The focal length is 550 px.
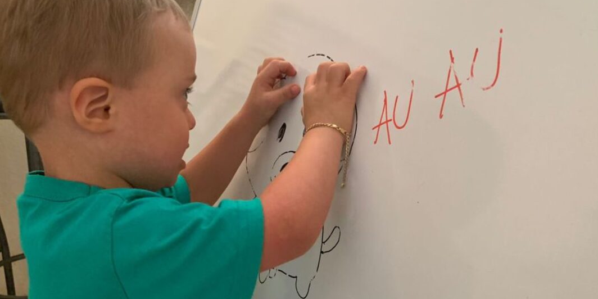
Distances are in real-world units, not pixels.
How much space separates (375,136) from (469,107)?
0.11 metres

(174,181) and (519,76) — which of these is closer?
(519,76)

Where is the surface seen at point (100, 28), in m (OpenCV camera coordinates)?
(-0.18, -0.11, 0.48)

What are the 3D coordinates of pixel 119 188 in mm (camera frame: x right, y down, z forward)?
(-169, 37, 514)

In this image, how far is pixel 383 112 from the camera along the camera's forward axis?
0.48m

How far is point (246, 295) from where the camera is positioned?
49 cm

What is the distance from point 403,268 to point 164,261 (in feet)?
0.65

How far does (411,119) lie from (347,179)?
10cm

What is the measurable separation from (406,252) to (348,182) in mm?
106

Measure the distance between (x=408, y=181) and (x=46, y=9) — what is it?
35 centimetres

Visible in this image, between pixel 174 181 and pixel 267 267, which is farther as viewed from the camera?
pixel 174 181

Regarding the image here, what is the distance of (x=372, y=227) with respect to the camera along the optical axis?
471 mm

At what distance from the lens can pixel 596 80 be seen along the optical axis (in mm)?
322

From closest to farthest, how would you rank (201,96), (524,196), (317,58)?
(524,196) → (317,58) → (201,96)

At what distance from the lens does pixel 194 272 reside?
46 centimetres

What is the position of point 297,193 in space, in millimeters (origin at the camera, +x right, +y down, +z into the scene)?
(-2, 40, 496)

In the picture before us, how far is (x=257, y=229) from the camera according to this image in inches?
18.7

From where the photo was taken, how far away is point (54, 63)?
1.59 feet

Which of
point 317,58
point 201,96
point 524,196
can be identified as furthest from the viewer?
point 201,96

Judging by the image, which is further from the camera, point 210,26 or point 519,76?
point 210,26

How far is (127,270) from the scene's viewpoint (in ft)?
1.50

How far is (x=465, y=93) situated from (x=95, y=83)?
314 millimetres

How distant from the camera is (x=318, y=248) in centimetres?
54
